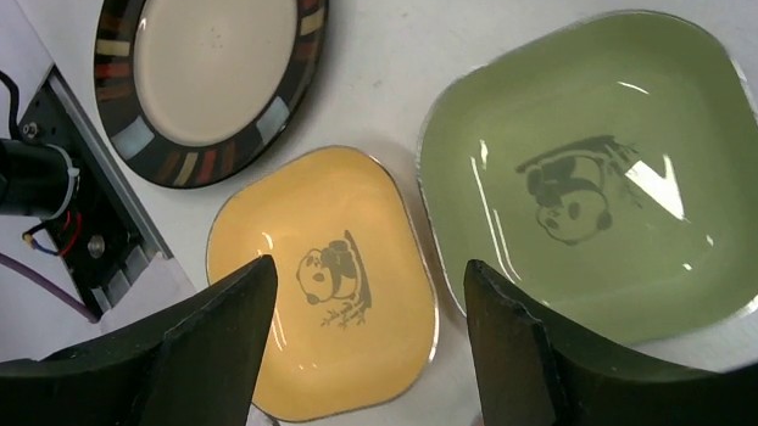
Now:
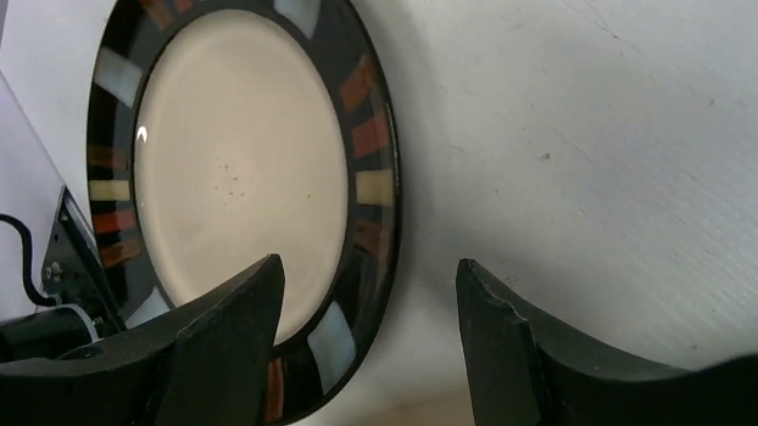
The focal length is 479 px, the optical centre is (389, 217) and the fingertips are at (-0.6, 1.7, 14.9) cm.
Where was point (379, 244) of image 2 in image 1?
[311, 51]
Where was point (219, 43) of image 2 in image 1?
out of view
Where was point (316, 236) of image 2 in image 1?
[270, 64]
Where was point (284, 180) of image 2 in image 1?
[254, 34]
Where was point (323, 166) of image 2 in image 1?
[282, 22]
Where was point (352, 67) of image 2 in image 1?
out of view
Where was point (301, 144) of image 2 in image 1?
[269, 10]
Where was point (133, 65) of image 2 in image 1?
out of view
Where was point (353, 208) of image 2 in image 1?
[298, 39]
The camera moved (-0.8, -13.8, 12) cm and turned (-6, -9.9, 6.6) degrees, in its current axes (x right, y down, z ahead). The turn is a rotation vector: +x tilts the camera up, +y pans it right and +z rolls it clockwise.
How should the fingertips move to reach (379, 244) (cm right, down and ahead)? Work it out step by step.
Same point in image 1: (311, 51)
Lens distortion: small
Without the rotation = (311, 51) rotated by (6, 9.9, -6.6) degrees = (371, 2)
Disparity in y = 2 - 244 = -242 px
Pixels from centre = 2 - 217 = -215 px
Depth = (focal length × move down - pixels from centre × move ahead) / disparity = (479 × (-13.8) - (-215) × 12) / (-242) = (-6610.2 - (-2580)) / (-242) = -4030.2 / (-242) = 16.7 cm
Right of the camera = (x - centre x) × depth / focal length = (379 - 389) × 16.7 / 479 = -0.3 cm
Down from the camera = (y - centre y) × depth / focal length = (244 - 217) × 16.7 / 479 = 0.9 cm
From the fingertips = (right, down, depth) - fingertips = (-0.3, 0.9, 16.7) - (-0.6, 1.7, 14.9) = (0.3, -0.8, 1.8) cm
If I closed now, would that point be between the fingertips? no
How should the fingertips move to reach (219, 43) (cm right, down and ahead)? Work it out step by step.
Same point in image 1: out of view, so can't triangulate
Depth by eye ≈ 22.0 cm
Right of the camera = (x - centre x) × depth / focal length = (219 - 389) × 22.0 / 479 = -7.8 cm
Down from the camera = (y - centre y) × depth / focal length = (43 - 217) × 22.0 / 479 = -8.0 cm
From the fingertips = (right, down, depth) - fingertips = (-7.8, -8.0, 22.0) - (-0.6, 1.7, 14.9) = (-7.2, -9.7, 7.1) cm
If I closed now, would that point be between the fingertips? no
